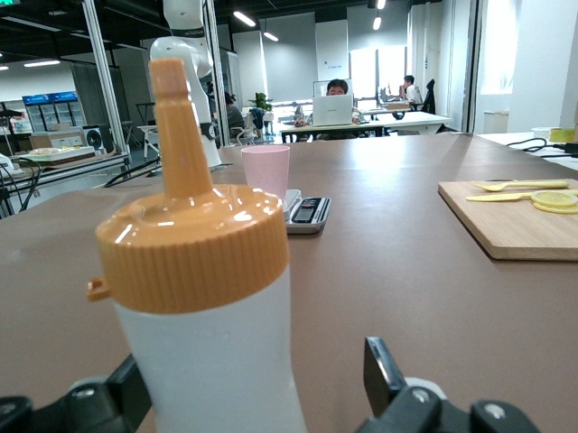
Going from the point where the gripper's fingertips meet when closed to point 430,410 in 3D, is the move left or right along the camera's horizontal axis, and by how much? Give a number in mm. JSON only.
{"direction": "right", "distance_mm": 50}

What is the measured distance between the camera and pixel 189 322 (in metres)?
0.08

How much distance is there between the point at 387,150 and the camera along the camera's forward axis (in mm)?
1277

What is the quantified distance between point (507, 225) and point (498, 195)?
5.04 inches

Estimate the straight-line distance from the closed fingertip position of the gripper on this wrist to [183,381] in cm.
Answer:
7.7

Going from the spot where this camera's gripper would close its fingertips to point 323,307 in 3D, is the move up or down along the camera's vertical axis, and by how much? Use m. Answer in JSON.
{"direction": "down", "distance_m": 0.025}

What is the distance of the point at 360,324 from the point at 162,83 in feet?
0.87

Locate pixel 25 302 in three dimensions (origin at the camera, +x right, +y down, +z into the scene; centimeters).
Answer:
(-29.1, 9.3, 37.9)

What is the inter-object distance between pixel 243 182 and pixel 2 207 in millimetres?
1059

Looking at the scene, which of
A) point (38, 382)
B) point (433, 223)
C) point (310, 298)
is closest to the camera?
point (38, 382)

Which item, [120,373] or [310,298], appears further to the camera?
[310,298]

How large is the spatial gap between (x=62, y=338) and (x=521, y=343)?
0.38 meters

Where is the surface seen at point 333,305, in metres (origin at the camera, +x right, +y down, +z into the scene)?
(0.040, 0.083, 0.333)

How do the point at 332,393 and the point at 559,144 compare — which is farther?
the point at 559,144

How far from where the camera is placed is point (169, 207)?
0.09 meters

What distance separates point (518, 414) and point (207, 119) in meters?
1.13

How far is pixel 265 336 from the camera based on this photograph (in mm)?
94

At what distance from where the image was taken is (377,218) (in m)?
0.56

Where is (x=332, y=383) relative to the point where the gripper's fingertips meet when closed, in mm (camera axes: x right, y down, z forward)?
(39, 54, 75)

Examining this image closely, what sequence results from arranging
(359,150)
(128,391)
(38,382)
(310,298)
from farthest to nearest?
(359,150), (310,298), (38,382), (128,391)

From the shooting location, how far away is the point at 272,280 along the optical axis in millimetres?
90

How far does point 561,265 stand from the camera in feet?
1.22

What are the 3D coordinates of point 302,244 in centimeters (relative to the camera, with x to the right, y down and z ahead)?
(1.6, 3.6, 48.5)

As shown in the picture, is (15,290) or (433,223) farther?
(433,223)

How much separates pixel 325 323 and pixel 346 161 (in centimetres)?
85.0

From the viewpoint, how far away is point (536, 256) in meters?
0.39

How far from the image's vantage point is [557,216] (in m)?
0.47
